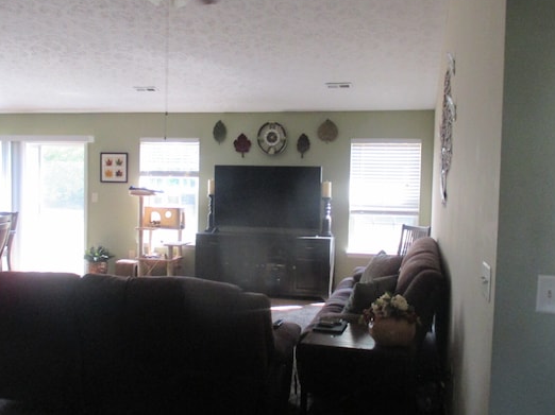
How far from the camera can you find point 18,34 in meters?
4.10

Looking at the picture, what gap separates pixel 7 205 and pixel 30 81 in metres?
2.39

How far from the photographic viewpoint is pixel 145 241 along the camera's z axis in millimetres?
6433

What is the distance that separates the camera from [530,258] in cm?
128

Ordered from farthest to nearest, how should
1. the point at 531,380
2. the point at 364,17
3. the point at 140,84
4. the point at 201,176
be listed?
1. the point at 201,176
2. the point at 140,84
3. the point at 364,17
4. the point at 531,380

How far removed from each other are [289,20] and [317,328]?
8.07 ft

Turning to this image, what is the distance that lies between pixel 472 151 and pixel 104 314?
6.27 ft

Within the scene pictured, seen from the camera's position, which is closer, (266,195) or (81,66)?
(81,66)

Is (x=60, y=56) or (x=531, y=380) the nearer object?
(x=531, y=380)

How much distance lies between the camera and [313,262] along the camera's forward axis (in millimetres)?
5488

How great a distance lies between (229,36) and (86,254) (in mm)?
4033

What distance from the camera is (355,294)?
3078mm

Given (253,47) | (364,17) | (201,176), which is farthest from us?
(201,176)

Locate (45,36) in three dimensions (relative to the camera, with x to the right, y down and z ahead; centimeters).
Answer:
(-215, -159, 412)

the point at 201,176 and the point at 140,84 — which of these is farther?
the point at 201,176

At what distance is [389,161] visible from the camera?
5.83 metres

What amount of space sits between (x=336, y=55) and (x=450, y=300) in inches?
100

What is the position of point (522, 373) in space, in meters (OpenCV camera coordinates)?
(0.71, 0.48, 1.31)

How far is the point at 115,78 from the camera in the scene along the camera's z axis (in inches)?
202

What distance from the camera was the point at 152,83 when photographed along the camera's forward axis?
208 inches

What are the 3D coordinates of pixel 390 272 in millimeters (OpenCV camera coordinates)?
(913, 523, 3642)

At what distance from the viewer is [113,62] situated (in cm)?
467

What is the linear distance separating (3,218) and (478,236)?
5.16m
